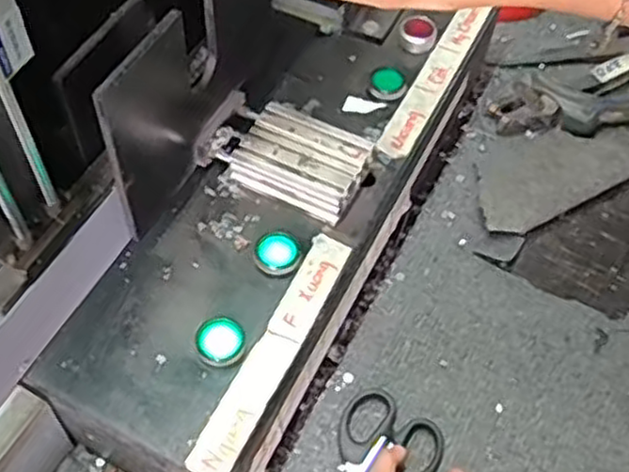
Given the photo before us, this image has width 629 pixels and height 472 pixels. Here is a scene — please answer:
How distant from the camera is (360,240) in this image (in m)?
0.482

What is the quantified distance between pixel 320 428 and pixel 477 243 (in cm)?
19.3

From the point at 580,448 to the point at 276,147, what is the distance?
0.280m

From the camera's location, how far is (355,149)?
0.489 m

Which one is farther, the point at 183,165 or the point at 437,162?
the point at 437,162

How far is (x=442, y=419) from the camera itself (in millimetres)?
498

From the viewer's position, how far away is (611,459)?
1.607 feet

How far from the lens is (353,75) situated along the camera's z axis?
56.0 cm

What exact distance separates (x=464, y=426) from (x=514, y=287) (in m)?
0.120

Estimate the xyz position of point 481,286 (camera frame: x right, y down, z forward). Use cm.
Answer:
(12.4, 3.7, 56.0)

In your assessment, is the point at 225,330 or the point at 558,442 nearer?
the point at 225,330

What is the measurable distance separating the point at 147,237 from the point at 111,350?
8.0 centimetres

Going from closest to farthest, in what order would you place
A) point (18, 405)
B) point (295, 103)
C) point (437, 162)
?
1. point (18, 405)
2. point (295, 103)
3. point (437, 162)

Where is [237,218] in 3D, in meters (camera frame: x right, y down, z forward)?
(-0.051, -0.011, 0.481)

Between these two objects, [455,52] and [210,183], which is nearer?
[210,183]

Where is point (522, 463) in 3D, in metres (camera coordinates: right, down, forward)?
(0.133, 0.147, 0.486)

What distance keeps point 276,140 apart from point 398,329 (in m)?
0.162

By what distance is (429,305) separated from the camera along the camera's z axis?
1.800ft

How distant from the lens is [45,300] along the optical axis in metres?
0.428

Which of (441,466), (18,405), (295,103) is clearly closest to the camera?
(18,405)

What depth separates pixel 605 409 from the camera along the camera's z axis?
1.671 feet

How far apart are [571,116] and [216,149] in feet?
1.053

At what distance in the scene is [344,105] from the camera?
0.547 m
